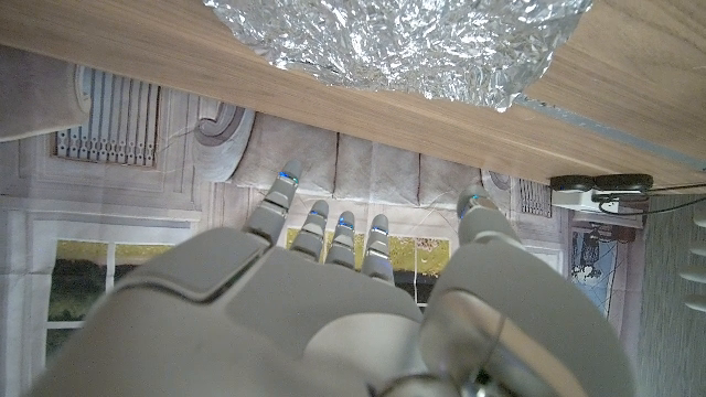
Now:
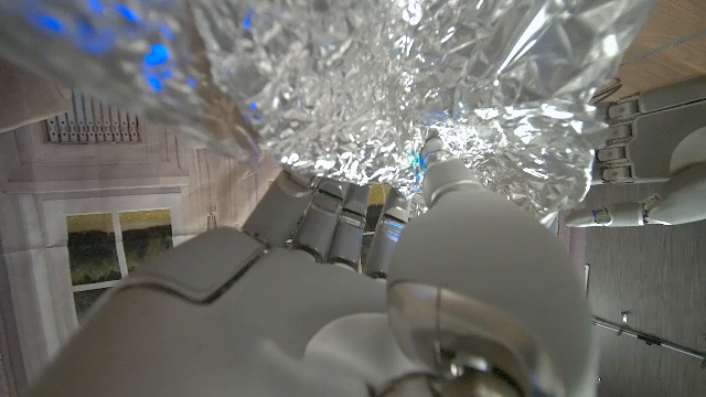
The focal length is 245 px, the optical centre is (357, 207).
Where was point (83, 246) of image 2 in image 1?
[69, 277]
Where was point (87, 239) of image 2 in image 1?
[75, 270]
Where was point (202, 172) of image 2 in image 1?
[216, 209]
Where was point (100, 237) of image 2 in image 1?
[90, 269]
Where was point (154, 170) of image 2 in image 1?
[165, 200]
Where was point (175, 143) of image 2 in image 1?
[193, 174]
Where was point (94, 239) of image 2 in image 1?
[83, 271]
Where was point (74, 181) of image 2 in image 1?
[74, 202]
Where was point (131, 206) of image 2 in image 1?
[131, 238]
